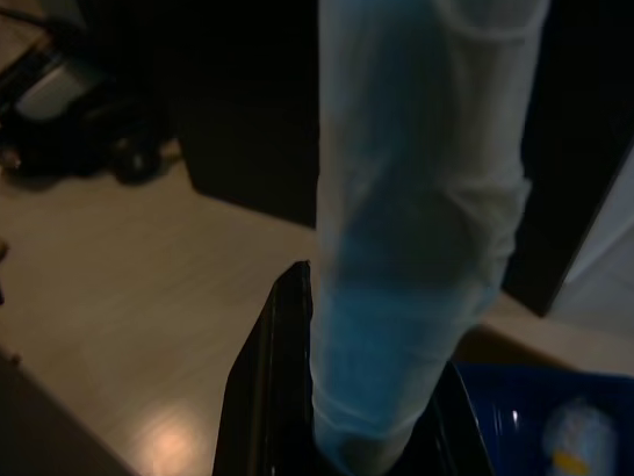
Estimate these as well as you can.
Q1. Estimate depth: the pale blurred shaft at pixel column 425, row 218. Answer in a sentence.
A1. Measured from the camera, the pale blurred shaft at pixel column 425, row 218 is 0.052 m away.

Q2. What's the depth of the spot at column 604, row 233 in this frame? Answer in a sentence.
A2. The picture puts the spot at column 604, row 233 at a depth of 0.891 m.

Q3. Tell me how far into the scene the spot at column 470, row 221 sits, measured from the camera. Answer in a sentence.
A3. The spot at column 470, row 221 has a depth from the camera of 0.053 m.

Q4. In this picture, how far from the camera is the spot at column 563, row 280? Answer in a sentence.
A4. Relative to the camera, the spot at column 563, row 280 sits at a depth of 0.891 m.

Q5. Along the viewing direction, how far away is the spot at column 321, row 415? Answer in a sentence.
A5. From the viewpoint of this photo, the spot at column 321, row 415 is 0.063 m away.

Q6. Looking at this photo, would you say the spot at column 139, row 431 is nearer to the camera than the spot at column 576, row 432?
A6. Nope.

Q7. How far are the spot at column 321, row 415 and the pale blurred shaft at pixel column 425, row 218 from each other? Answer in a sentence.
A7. Measured in 3D, the distance from the spot at column 321, row 415 to the pale blurred shaft at pixel column 425, row 218 is 0.030 m.

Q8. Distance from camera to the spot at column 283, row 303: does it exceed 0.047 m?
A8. Yep.

